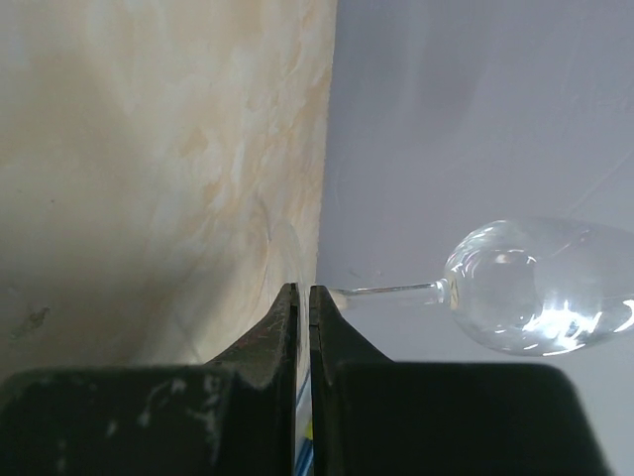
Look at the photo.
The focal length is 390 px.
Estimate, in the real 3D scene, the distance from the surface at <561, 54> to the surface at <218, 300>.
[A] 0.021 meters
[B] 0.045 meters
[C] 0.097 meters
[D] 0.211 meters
D
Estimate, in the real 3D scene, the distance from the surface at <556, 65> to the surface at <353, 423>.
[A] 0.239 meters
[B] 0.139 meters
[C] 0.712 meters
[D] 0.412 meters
A
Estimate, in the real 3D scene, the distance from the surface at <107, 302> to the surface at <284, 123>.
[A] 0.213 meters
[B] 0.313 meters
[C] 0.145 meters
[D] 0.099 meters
D
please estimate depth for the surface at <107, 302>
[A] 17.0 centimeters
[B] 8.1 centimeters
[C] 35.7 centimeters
B
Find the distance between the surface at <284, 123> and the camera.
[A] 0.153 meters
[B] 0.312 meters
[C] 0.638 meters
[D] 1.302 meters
A
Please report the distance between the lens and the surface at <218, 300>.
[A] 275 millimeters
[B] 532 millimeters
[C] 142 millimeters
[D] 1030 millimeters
C
